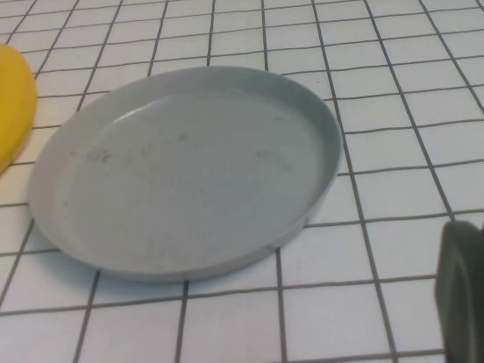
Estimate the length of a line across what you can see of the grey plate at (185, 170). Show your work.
Actual size ≈ 18.4 cm
Edges: (30, 206), (341, 144)
Apparent size = √((341 − 30)² + (206 − 144)²) = 317 px
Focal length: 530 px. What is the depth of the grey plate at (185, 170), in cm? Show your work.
Depth = focal length × actual size / apparent size = 530 × 18.4 / 317 = 30.8 cm
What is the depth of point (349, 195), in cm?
30.9
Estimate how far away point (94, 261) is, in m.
0.270
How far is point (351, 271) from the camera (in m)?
0.269
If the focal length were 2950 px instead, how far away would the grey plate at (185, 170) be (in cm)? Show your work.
Depth = focal length × actual size / apparent size = 2950 × 18.4 / 317 = 171.2 cm
